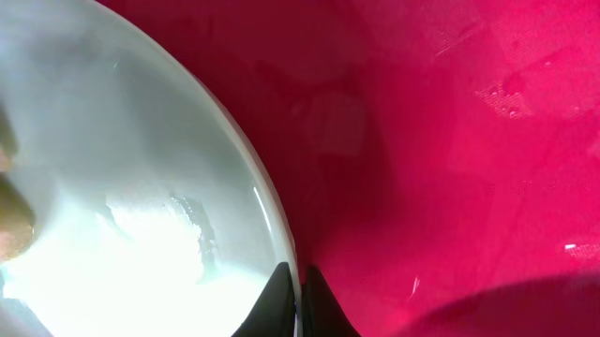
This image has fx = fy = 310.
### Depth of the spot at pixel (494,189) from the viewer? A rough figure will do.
8 cm

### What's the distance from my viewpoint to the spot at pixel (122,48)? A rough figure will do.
10 cm

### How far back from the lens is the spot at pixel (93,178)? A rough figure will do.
11 cm

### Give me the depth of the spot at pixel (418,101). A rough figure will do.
8 cm

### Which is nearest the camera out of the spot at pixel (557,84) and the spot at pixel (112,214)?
the spot at pixel (557,84)

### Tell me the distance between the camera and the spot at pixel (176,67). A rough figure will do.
9 cm

